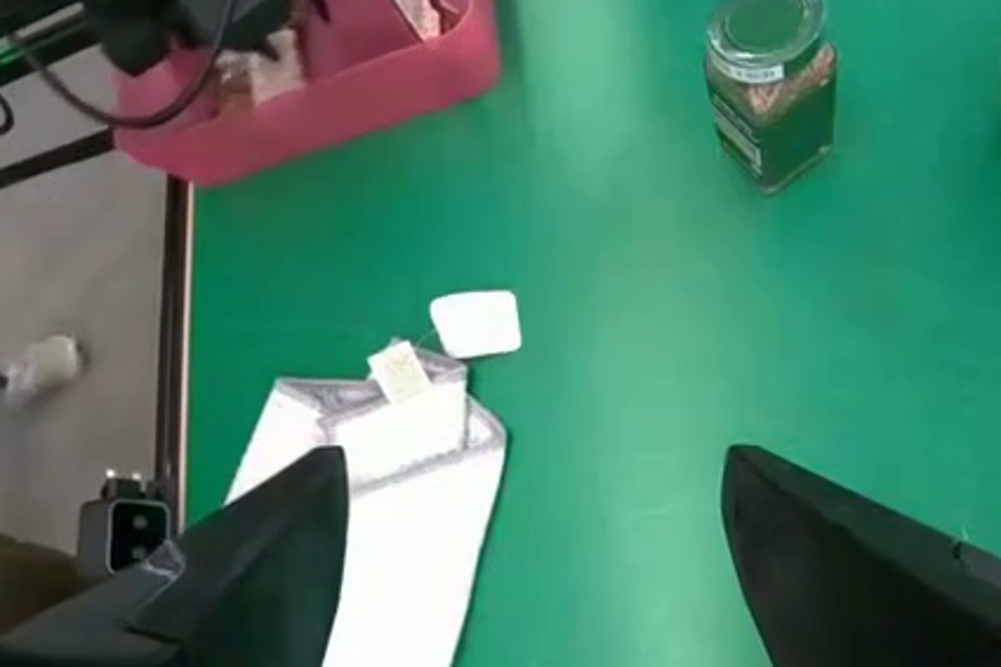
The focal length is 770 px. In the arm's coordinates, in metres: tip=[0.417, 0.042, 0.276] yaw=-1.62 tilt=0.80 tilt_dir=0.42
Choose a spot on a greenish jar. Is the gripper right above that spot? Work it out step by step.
Greenish jar: pixel (771, 53)
Going straight down, the gripper lands at: (756, 579)
Offset right in the picture ≈ 0.038 m
Offset up in the picture ≈ 0.190 m
Picture right, in the arm's axes = (cos(yaw), sin(yaw)) = (cos(-1.62), sin(-1.62)) = (-0.049, -0.999)
Picture up, in the arm's axes = (-sin(yaw), cos(yaw)) = (0.999, -0.049)
Move = offset right × picture right + offset up × picture up = 0.038 × (-0.049, -0.999) + 0.190 × (0.999, -0.049) = (0.188, -0.047) m
New position = tip + move = (0.417, 0.042) + (0.188, -0.047) = (0.605, -0.005) m
Distance to move = √(0.188² + (-0.047)²) = 0.194 m
Lined up (within 0.02 m)? 0.194 ≥ 0.02, so no
